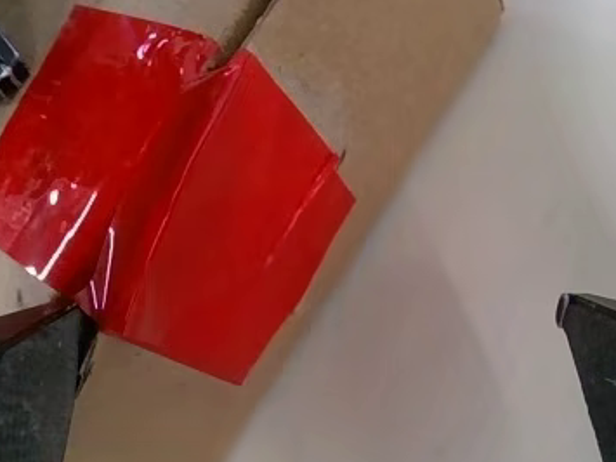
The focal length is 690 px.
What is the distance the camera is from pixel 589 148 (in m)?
0.133

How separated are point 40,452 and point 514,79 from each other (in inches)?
4.54

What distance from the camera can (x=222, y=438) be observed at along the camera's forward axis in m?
0.142

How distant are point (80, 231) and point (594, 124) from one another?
0.319 feet

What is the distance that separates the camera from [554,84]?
141 mm

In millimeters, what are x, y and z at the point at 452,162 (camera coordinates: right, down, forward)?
(30, -14, 145)

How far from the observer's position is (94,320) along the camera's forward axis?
0.317 ft

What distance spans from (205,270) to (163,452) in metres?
0.043

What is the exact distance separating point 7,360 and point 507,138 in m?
0.105

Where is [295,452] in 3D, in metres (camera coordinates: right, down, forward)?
(-0.002, 0.045, 0.138)

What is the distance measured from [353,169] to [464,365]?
4.2 centimetres

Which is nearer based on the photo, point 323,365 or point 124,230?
point 124,230

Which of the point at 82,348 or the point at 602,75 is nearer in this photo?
the point at 82,348

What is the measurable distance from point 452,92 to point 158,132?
0.238 ft

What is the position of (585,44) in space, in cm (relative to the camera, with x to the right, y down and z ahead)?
(5.6, -3.8, 14.1)

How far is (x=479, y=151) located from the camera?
0.143 metres

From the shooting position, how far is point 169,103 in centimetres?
10.1

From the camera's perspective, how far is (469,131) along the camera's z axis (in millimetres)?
146

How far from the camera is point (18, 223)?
0.105m

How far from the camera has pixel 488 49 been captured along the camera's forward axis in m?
0.151
